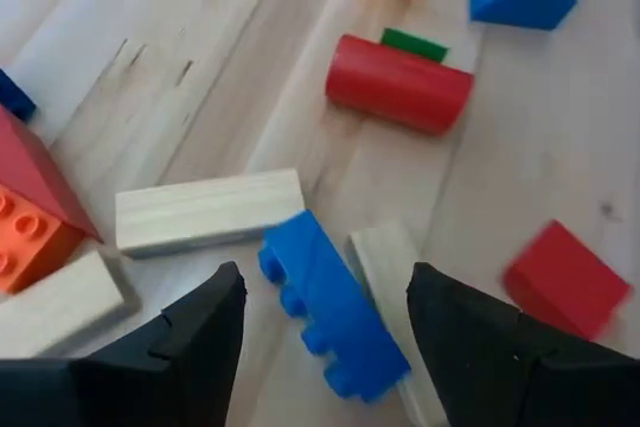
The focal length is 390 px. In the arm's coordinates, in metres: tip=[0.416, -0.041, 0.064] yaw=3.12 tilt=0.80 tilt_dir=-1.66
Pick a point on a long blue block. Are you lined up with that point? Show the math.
Long blue block: at (300, 260)
Spot straight below the gripper: (315, 300)
Offset right in the picture ≈ -0.005 m
Offset up in the picture ≈ 0.014 m
Picture right, in the arm's axes = (cos(yaw), sin(yaw)) = (cos(3.12), sin(3.12)) = (-1.000, 0.022)
Picture up, in the arm's axes = (-sin(yaw), cos(yaw)) = (-0.022, -1.000)
Move = offset right · picture right + offset up · picture up = -0.005 · (-1.000, 0.022) + 0.014 · (-0.022, -1.000) = (0.005, -0.014) m
Goal = tip + move = (0.416, -0.041) + (0.005, -0.014) = (0.421, -0.055) m
Distance to move = √(0.005² + (-0.014)²) = 0.015 m
Lined up (within 0.02 m)? 0.015 < 0.02, so yes
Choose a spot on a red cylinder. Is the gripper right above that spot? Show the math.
Red cylinder: at (386, 82)
Spot straight below the gripper: (315, 300)
Offset right in the picture ≈ 0.034 m
Offset up in the picture ≈ 0.097 m
Picture right, in the arm's axes = (cos(yaw), sin(yaw)) = (cos(3.12), sin(3.12)) = (-1.000, 0.022)
Picture up, in the arm's axes = (-sin(yaw), cos(yaw)) = (-0.022, -1.000)
Move = offset right · picture right + offset up · picture up = 0.034 · (-1.000, 0.022) + 0.097 · (-0.022, -1.000) = (-0.036, -0.096) m
Goal = tip + move = (0.416, -0.041) + (-0.036, -0.096) = (0.380, -0.137) m
Distance to move = √((-0.036)² + (-0.096)²) = 0.103 m
Lined up (within 0.02 m)? 0.103 ≥ 0.02, so no
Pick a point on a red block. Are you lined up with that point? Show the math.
Red block: at (563, 285)
Spot straight below the gripper: (315, 300)
Offset right in the picture ≈ 0.098 m
Offset up in the picture ≈ 0.010 m
Picture right, in the arm's axes = (cos(yaw), sin(yaw)) = (cos(3.12), sin(3.12)) = (-1.000, 0.022)
Picture up, in the arm's axes = (-sin(yaw), cos(yaw)) = (-0.022, -1.000)
Move = offset right · picture right + offset up · picture up = 0.098 · (-1.000, 0.022) + 0.010 · (-0.022, -1.000) = (-0.098, -0.008) m
Goal = tip + move = (0.416, -0.041) + (-0.098, -0.008) = (0.318, -0.049) m
Distance to move = √((-0.098)² + (-0.008)²) = 0.098 m
Lined up (within 0.02 m)? 0.098 ≥ 0.02, so no
